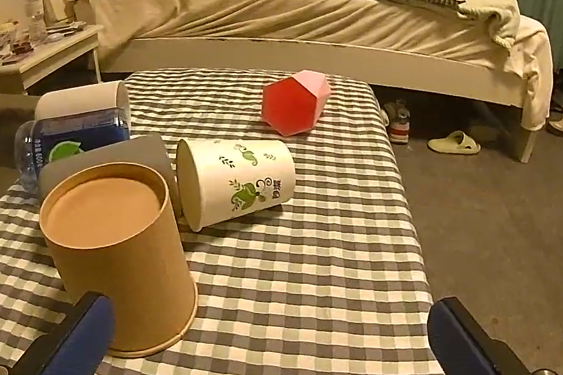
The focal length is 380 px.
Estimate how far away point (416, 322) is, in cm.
22.5
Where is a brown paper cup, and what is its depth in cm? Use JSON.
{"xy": [108, 228], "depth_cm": 17.7}
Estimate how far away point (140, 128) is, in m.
0.431
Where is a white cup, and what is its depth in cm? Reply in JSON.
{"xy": [224, 178], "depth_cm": 26.3}
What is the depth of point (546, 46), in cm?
110.6
